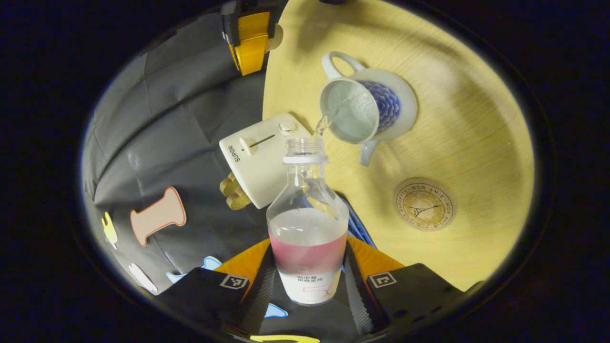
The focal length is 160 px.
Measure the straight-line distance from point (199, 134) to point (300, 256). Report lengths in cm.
roughly 53.7 centimetres

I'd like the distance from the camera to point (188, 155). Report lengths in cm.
I'd estimate 39.7 centimetres.

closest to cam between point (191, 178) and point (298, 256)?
Point (298, 256) is nearer the lens.

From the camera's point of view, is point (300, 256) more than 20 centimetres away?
no

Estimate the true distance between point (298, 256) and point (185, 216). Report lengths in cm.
Around 52.3 centimetres, point to point.

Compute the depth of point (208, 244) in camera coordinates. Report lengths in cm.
Point (208, 244) sits about 40.5 centimetres away.

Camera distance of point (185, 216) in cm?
It's about 38.9 centimetres away.

